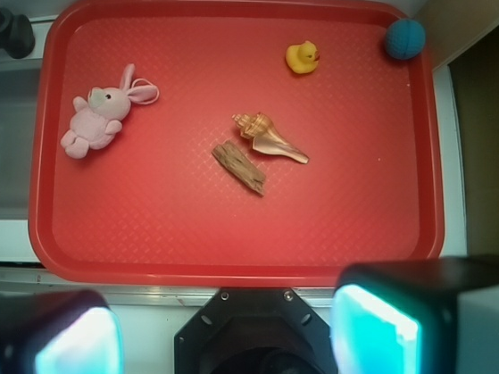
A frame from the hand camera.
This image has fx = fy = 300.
Report the depth value at the blue ball. Answer: 0.284 m
What's the 3D distance the pink bunny at (x=99, y=113) to the yellow rubber duck at (x=303, y=58)? Answer: 0.204 m
The blue ball width? Answer: 0.040 m
